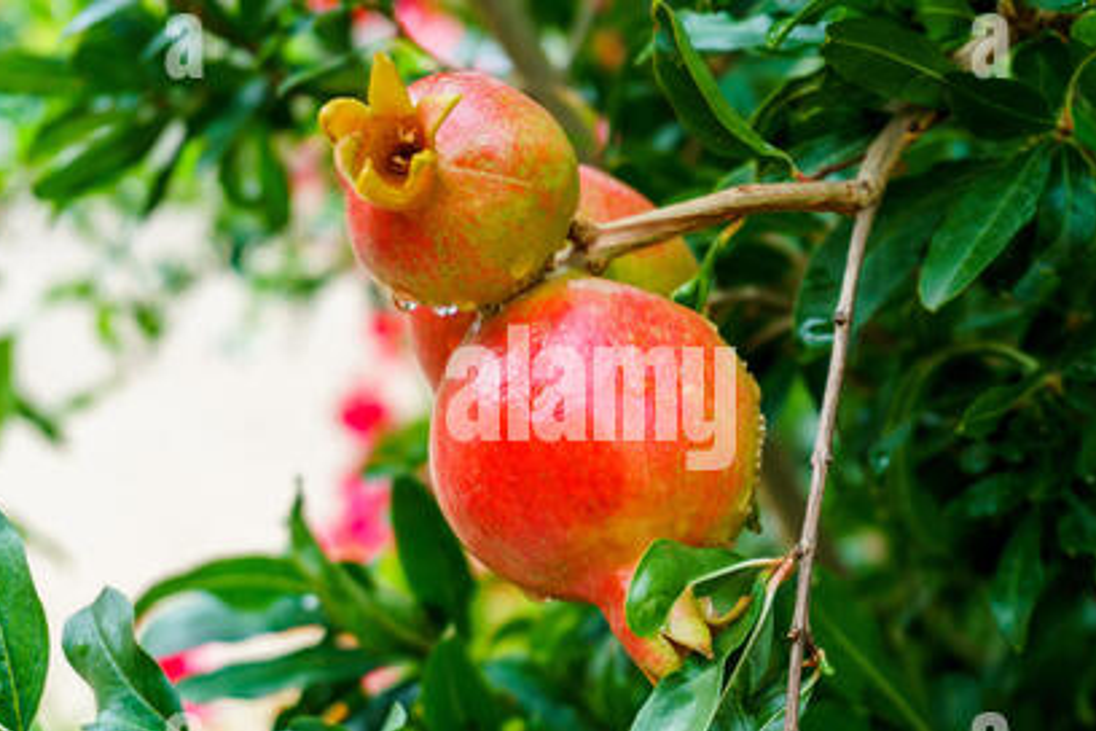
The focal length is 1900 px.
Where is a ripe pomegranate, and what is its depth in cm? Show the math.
Location: (595, 447)
Edge pixels: (535, 288), (678, 665)
Size in pixels = √((678 − 535)² + (665 − 288)²) = 403 px
Real size ≈ 8.6 cm
Depth = focal length × real size ÷ size in pixels = 1900 × 8.6 ÷ 403 = 40.5 cm
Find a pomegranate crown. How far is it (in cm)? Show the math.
Location: (385, 141)
Edge pixels: (374, 57), (398, 210)
Size in pixels = √((398 − 374)² + (210 − 57)²) = 155 px
Real size ≈ 3.3 cm
Depth = focal length × real size ÷ size in pixels = 1900 × 3.3 ÷ 155 = 40.5 cm
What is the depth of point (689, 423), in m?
0.405
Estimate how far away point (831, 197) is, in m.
0.432
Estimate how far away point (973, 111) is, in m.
0.467
